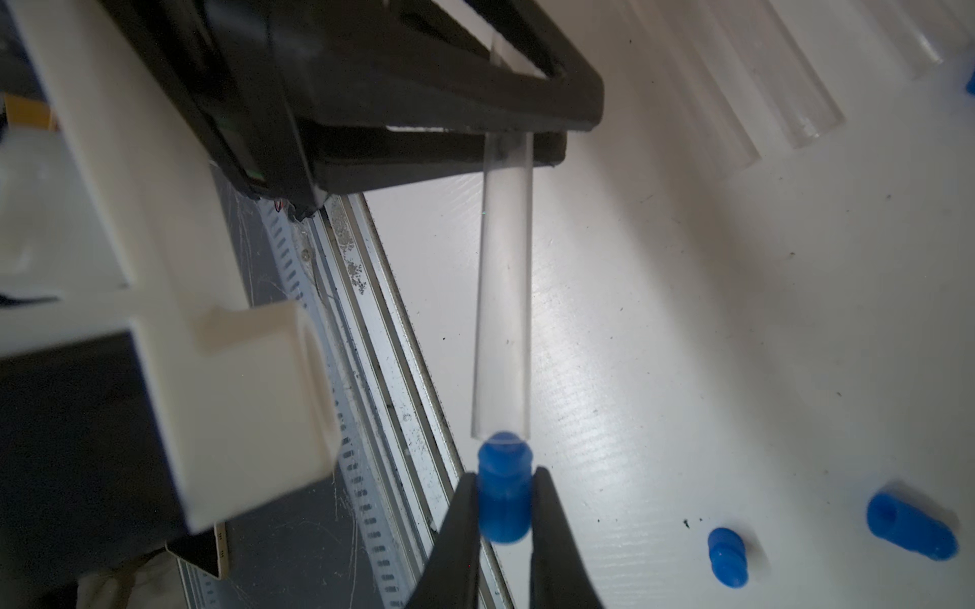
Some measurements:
How far does the test tube near <804, 108> lie from the point of view of this shot?
A. 31 cm
B. 14 cm
Answer:
B
To point my fingers straight at the blue stopper near <506, 453>, up or down in my image?
A. up
B. down
Answer:
A
Check whether the test tube near <804, 108> lies right of the TCP.
A. Yes
B. No
Answer:
A
Do the fingers need to come up or go down in the wrist cam's view to aim at the test tube near <804, 108>?
A. up
B. down
Answer:
A
I'd like the distance from the camera to the blue stopper near <506, 453>.
A. 15 cm
B. 9 cm
Answer:
B
